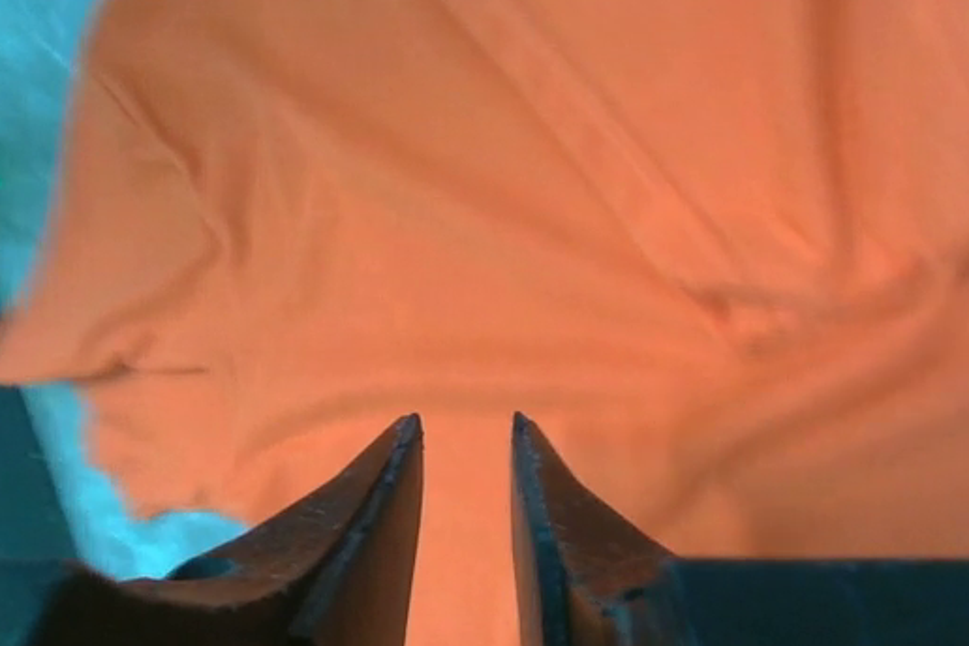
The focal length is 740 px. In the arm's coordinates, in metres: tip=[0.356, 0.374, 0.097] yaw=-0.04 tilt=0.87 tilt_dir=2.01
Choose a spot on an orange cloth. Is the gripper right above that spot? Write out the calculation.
Orange cloth: at (693, 183)
Going straight down, the gripper lands at: (602, 377)
Offset right in the picture ~ 0.025 m
Offset up in the picture ~ 0.055 m
Picture right, in the arm's axes = (cos(yaw), sin(yaw)) = (cos(-0.04), sin(-0.04)) = (0.999, -0.040)
Picture up, in the arm's axes = (-sin(yaw), cos(yaw)) = (0.040, 0.999)
Move = offset right * picture right + offset up * picture up = 0.025 * (0.999, -0.040) + 0.055 * (0.040, 0.999) = (0.027, 0.054) m
Target = tip + move = (0.356, 0.374) + (0.027, 0.054) = (0.383, 0.428) m
Distance to move = sqrt(0.027**2 + 0.054**2) = 0.060 m
Lined up (within 0.02 m)? 0.060 >= 0.02, so no
